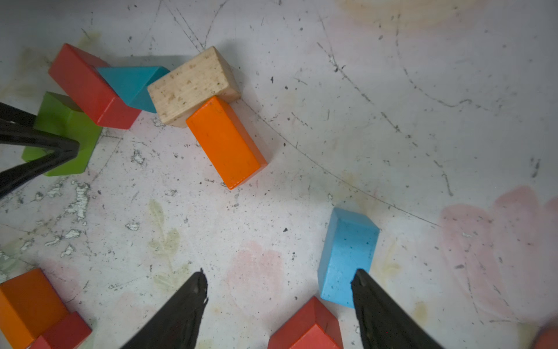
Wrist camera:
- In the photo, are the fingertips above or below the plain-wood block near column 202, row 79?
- The fingertips appear below the plain-wood block near column 202, row 79 in the photo.
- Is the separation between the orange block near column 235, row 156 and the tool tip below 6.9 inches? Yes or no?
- Yes.
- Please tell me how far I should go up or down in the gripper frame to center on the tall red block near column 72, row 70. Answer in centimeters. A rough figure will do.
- It's 9 centimeters up in the gripper's frame.
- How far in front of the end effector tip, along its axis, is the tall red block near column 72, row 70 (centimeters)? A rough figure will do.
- The tall red block near column 72, row 70: 11 centimeters.
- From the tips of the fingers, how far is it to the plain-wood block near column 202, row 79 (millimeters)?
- About 134 millimeters straight-line.
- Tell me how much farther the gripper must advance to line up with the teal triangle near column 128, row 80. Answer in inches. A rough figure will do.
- About 4 inches.
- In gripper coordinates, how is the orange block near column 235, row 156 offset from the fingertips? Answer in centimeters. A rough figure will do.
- It's 3 centimeters left, 3 centimeters up and 7 centimeters forward in the gripper's frame.
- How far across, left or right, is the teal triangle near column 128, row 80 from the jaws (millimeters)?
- 114 millimeters left.
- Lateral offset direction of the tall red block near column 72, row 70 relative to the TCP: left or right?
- Confirmed: left.
